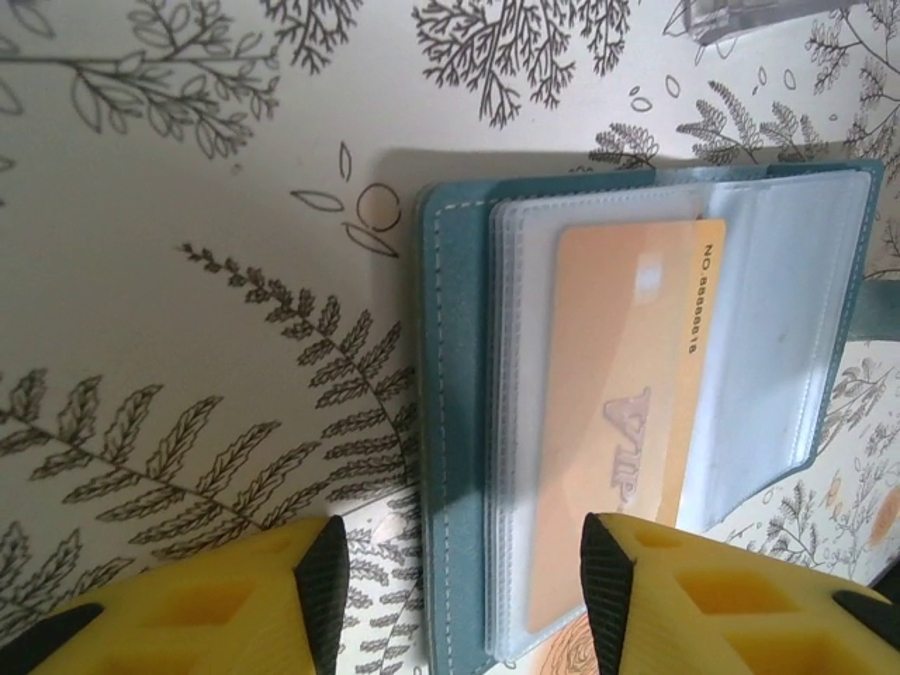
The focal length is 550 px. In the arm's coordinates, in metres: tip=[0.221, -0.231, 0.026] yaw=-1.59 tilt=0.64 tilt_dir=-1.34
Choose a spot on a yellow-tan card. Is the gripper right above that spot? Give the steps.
Yellow-tan card: at (619, 422)
Where the gripper would land: (443, 519)
Error right in the image ≈ 0.043 m
Error up in the image ≈ 0.009 m
Image right, in the arm's axes = (cos(yaw), sin(yaw)) = (cos(-1.59), sin(-1.59)) = (-0.019, -1.000)
Image up, in the arm's axes = (-sin(yaw), cos(yaw)) = (1.000, -0.019)
Move = error right * image right + error up * image up = 0.043 * (-0.019, -1.000) + 0.009 * (1.000, -0.019) = (0.008, -0.043) m
Target = tip + move = (0.221, -0.231) + (0.008, -0.043) = (0.229, -0.274) m
Distance to move = sqrt(0.008^2 + (-0.043)^2) = 0.044 m
Lined up (within 0.02 m)? 0.044 >= 0.02, so no
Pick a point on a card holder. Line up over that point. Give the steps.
Card holder: at (453, 422)
Where the gripper would land: (443, 519)
Error right in the image ≈ 0.002 m
Error up in the image ≈ 0.020 m
Image right, in the arm's axes = (cos(yaw), sin(yaw)) = (cos(-1.59), sin(-1.59)) = (-0.019, -1.000)
Image up, in the arm's axes = (-sin(yaw), cos(yaw)) = (1.000, -0.019)
Move = error right * image right + error up * image up = 0.002 * (-0.019, -1.000) + 0.020 * (1.000, -0.019) = (0.020, -0.002) m
Target = tip + move = (0.221, -0.231) + (0.020, -0.002) = (0.241, -0.233) m
Distance to move = sqrt(0.020^2 + (-0.002)^2) = 0.02010 m
Lined up before moving (within 0.02 m)? 0.02010 >= 0.02, so no
